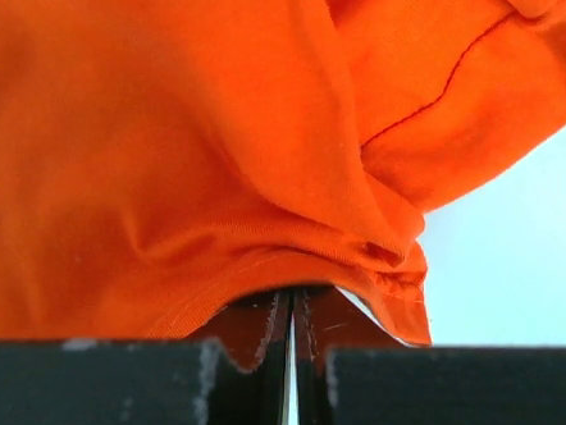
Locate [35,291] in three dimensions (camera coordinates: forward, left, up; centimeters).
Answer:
(13.7, 6.7, -2.1)

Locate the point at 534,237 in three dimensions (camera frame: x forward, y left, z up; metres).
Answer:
(0.163, -0.083, -0.008)

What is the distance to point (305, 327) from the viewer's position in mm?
86

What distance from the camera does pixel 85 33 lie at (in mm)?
118

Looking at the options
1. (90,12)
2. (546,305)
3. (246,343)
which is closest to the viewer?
(246,343)

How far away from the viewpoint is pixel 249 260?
0.123 m

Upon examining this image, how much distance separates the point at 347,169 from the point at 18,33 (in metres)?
0.085

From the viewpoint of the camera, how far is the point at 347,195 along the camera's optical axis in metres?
0.120

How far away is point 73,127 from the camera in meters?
0.126

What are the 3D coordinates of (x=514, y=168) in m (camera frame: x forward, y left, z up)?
(0.154, -0.072, 0.014)

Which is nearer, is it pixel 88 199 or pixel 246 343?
pixel 246 343

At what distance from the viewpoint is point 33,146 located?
128 mm

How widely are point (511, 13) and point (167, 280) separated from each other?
111mm

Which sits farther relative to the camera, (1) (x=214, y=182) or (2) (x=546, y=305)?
(2) (x=546, y=305)

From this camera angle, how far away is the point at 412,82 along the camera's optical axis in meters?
0.127

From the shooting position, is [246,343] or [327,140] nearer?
[246,343]

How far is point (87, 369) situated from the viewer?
34 millimetres

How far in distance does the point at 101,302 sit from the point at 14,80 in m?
0.061

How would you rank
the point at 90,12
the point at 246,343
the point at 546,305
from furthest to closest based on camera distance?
the point at 546,305 → the point at 90,12 → the point at 246,343

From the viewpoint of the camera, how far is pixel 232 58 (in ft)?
0.388

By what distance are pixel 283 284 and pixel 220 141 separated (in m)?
0.039

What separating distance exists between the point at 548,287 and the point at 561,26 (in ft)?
0.296
